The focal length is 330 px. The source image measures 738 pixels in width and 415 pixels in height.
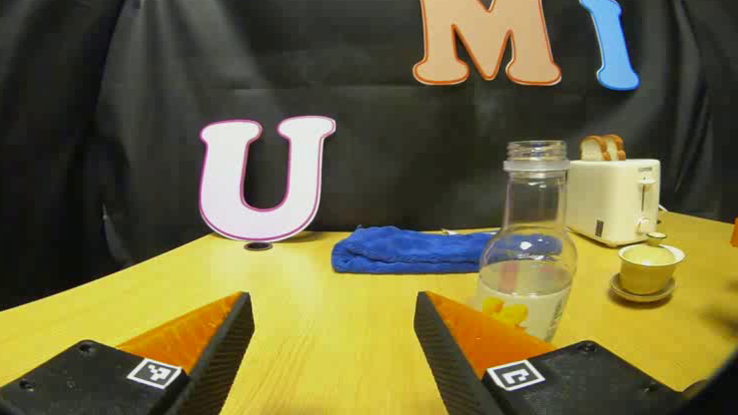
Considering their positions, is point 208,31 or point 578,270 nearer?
point 578,270

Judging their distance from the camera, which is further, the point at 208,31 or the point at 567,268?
the point at 208,31

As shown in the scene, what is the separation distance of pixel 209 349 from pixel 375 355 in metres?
0.175

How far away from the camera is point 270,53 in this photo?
0.545 meters

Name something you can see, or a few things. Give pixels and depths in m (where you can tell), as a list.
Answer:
- clear uncapped water bottle (527, 248)
- pale teacup (650, 264)
- wooden table (339, 380): 0.197 m
- cream toaster (612, 198)
- folded blue cloth (413, 248): 0.450 m

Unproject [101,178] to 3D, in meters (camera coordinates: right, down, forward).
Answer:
(-0.595, -0.046, 0.532)

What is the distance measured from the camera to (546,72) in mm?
558

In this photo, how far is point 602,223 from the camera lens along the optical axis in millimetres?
431

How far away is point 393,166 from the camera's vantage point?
61.8 centimetres

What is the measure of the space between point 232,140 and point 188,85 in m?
0.171

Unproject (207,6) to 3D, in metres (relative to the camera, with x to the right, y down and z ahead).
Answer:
(-0.349, -0.486, 0.497)

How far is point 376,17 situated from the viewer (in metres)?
0.527

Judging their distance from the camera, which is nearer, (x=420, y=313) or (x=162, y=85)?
(x=420, y=313)

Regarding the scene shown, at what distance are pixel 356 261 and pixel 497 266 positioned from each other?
28.0 cm

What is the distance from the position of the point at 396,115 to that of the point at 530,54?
0.338 m

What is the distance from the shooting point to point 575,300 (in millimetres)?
275

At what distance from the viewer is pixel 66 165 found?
1.472ft

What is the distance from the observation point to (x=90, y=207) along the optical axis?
0.525 m
